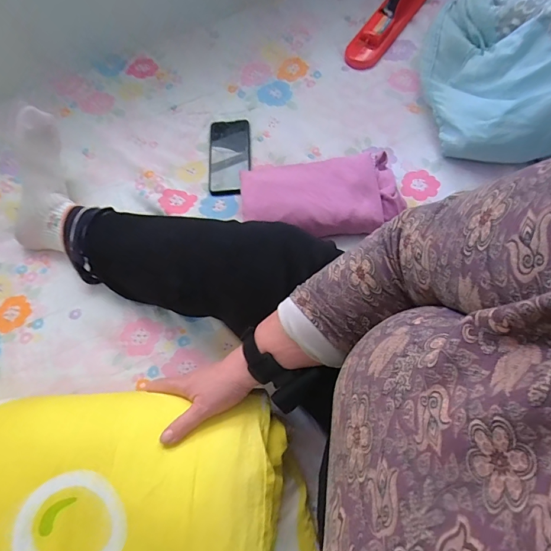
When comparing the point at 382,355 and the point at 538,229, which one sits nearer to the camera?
the point at 538,229

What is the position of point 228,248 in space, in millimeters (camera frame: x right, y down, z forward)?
(-64, -37, 524)

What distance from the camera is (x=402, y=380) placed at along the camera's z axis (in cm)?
26.0

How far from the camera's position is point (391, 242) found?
35.8 cm

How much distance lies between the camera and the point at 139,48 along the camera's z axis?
83.1 cm

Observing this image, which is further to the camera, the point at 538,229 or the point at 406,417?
the point at 406,417

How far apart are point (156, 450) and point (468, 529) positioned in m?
0.333

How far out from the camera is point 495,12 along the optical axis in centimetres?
65.1

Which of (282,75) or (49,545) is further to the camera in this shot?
(282,75)

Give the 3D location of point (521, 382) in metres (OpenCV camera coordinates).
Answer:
(0.127, 0.055, 0.190)

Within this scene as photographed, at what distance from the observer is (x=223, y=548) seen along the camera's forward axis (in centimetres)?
38.3

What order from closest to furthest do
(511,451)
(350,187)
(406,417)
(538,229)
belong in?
(511,451), (538,229), (406,417), (350,187)

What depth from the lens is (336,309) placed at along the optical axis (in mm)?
382

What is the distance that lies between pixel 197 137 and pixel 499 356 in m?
0.690

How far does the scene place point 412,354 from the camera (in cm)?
26.7

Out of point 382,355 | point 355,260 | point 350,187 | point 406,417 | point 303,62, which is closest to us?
point 406,417

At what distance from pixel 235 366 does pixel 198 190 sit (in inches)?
15.76

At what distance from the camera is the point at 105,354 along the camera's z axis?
59.2 centimetres

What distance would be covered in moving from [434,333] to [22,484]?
452 millimetres

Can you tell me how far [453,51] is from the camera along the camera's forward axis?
695mm

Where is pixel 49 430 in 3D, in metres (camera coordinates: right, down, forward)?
(-0.259, 0.179, 0.435)

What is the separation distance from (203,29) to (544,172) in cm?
86.6

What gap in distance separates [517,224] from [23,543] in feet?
1.719
